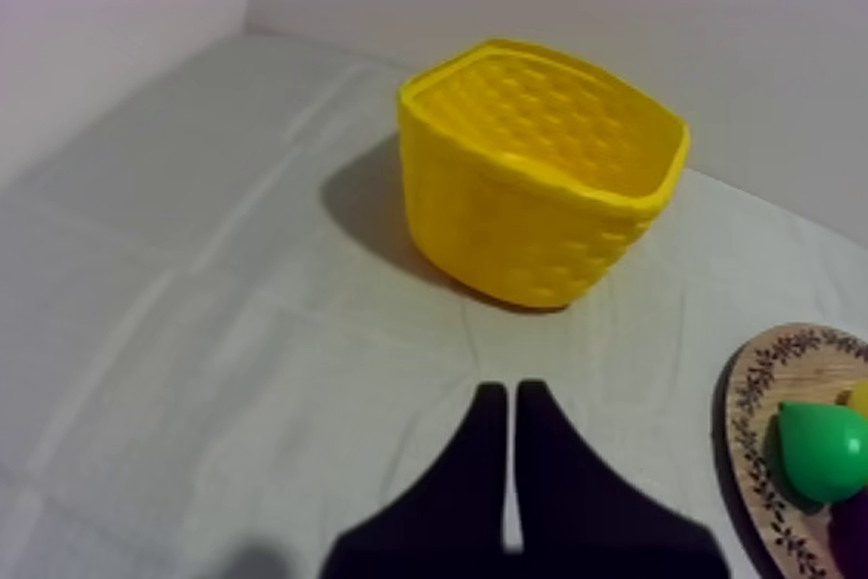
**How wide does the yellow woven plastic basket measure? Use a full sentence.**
The real width of the yellow woven plastic basket is roughly 17.5 cm.

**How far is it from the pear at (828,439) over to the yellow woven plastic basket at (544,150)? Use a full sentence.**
Going straight from the pear at (828,439) to the yellow woven plastic basket at (544,150) covers 36.3 cm.

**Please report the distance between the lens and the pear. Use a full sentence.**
In camera coordinates, the pear has a depth of 34.4 cm.

